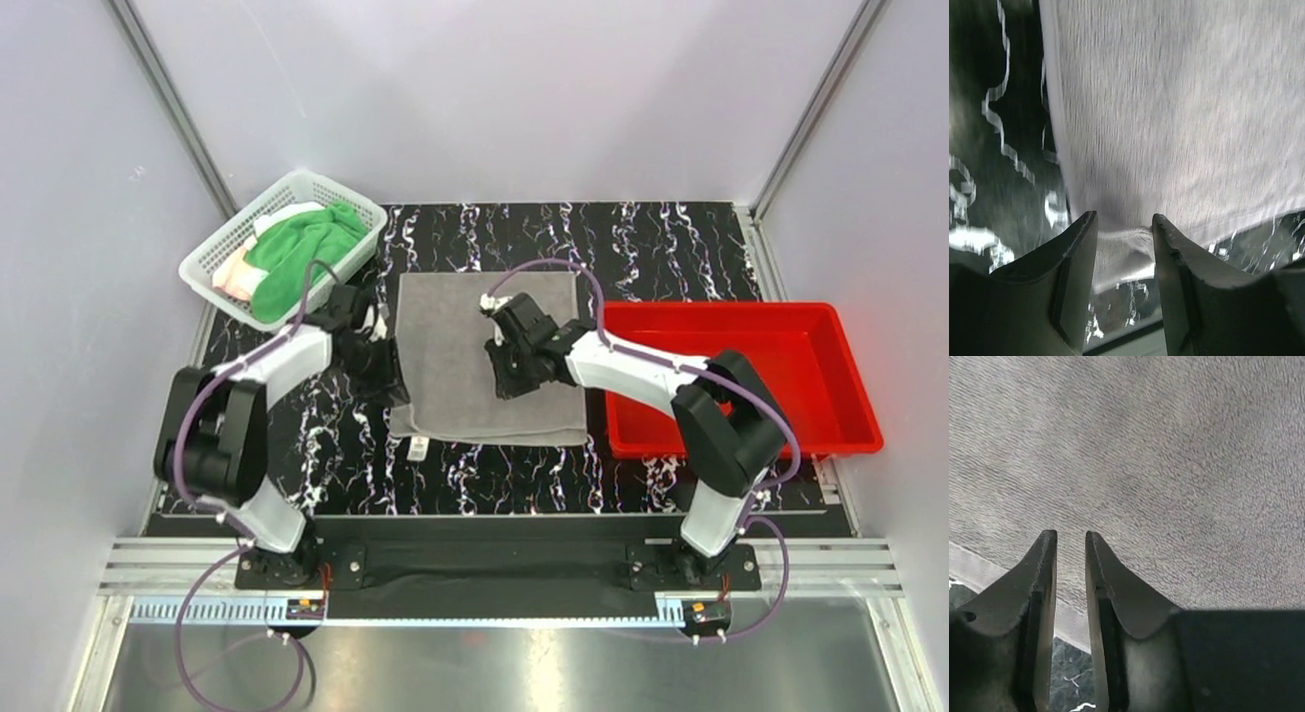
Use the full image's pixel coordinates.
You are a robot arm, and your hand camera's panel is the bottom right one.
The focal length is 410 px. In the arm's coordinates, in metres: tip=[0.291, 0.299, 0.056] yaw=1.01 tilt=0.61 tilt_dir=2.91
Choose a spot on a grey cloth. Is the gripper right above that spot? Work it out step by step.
Grey cloth: at (1102, 368)
Where the gripper would land: (1092, 502)
Error right in the image ≈ 0.005 m
Error up in the image ≈ 0.060 m
Image right, in the arm's axes = (cos(yaw), sin(yaw)) = (cos(1.01), sin(1.01)) = (0.532, 0.847)
Image up, in the arm's axes = (-sin(yaw), cos(yaw)) = (-0.847, 0.532)
Move = error right × image right + error up × image up = 0.005 × (0.532, 0.847) + 0.060 × (-0.847, 0.532) = (-0.048, 0.036) m
New position = tip + move = (0.291, 0.299) + (-0.048, 0.036) = (0.243, 0.335) m
Distance to move = √((-0.048)² + 0.036²) = 0.060 m
Lined up (within 0.02 m)? 0.060 ≥ 0.02, so no
